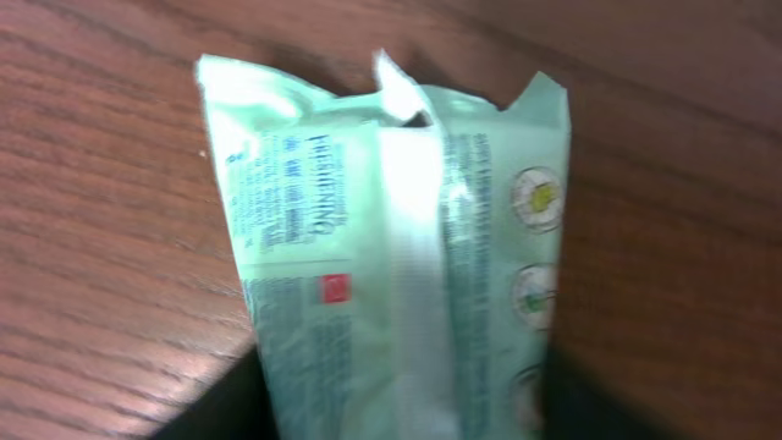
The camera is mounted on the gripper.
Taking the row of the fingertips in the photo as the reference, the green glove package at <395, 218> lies above it.
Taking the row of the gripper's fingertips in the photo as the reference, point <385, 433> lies below it.
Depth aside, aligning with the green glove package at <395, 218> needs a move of 0.002 m right and 0.040 m up.
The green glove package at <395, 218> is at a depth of 0.075 m.
